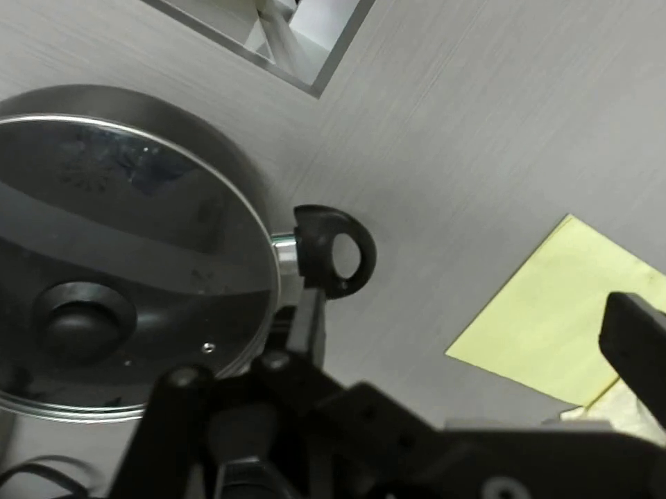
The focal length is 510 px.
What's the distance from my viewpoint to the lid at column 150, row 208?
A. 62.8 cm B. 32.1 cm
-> B.
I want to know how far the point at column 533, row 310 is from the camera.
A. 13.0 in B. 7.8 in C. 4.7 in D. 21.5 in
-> D.
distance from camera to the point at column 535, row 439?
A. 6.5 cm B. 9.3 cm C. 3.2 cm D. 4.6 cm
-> B.
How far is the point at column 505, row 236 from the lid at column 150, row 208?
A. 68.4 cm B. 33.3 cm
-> B.
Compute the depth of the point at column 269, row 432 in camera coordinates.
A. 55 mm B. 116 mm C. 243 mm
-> B.
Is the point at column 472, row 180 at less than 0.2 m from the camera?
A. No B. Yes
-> A.
